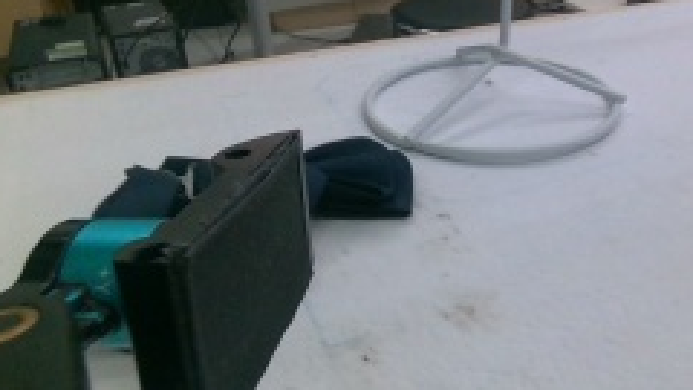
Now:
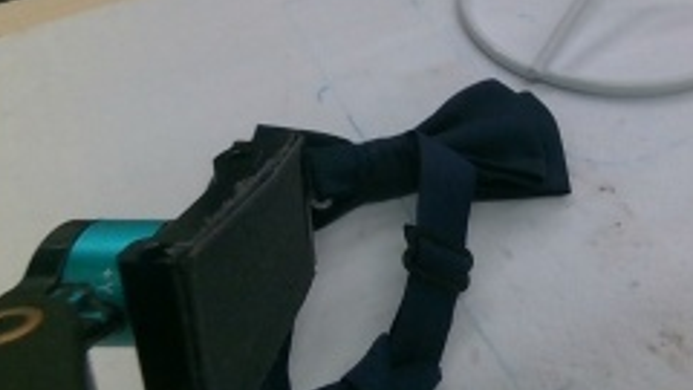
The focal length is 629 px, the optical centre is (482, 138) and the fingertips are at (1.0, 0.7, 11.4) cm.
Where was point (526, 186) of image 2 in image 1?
[373, 200]
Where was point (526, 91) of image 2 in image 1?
[397, 150]
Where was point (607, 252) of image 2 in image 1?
[430, 254]
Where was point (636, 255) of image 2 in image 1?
[454, 257]
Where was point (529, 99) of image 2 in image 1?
[396, 153]
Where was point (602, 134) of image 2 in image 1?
[452, 183]
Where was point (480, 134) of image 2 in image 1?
[345, 165]
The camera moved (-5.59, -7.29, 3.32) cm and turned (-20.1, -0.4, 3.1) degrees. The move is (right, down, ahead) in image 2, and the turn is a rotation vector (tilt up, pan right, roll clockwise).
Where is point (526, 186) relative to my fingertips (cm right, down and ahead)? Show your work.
Same point in image 1: (373, 200)
Lens distortion: small
With the camera's turn undone = (373, 200) rotated by (20.1, 0.4, -3.1) degrees = (372, -18)
Shift in y = -18 − 186 = -204 px
Pixels from centre = -18 − 138 = -156 px
Depth = (focal length × move down − pixels from centre × move ahead) / shift = (629 × (-7.29) − (-156) × 3.32) / (-204) = (-4585.41 − (-517.92)) / (-204) = -4067.49 / (-204) = 19.9 cm
Right of the camera = (x − centre x) × depth / focal length = (526 − 482) × 19.9 / 629 = 1.4 cm
Down from the camera = (y − centre y) × depth / focal length = (186 − 138) × 19.9 / 629 = 1.5 cm
Offset = (right, down, depth) − fingertips = (1.4, 1.5, 19.9) − (1.0, 0.7, 11.4) = (0.4, 0.8, 8.5) cm
Between the fingers? no
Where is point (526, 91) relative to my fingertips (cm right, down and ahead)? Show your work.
Same point in image 1: (397, 150)
Lens distortion: small
With the camera's turn undone = (397, 150) rotated by (20.1, 0.4, -3.1) degrees = (391, -74)
Shift in y = -74 − 91 = -165 px
Pixels from centre = -74 − 138 = -212 px
Depth = (focal length × move down − pixels from centre × move ahead) / shift = (629 × (-7.29) − (-212) × 3.32) / (-165) = (-4585.41 − (-703.84)) / (-165) = -3881.57 / (-165) = 23.5 cm
Right of the camera = (x − centre x) × depth / focal length = (526 − 482) × 23.5 / 629 = 1.6 cm
Down from the camera = (y − centre y) × depth / focal length = (91 − 138) × 23.5 / 629 = -1.8 cm
Offset = (right, down, depth) − fingertips = (1.6, -1.8, 23.5) − (1.0, 0.7, 11.4) = (0.6, -2.5, 12.1) cm
Between the fingers? no
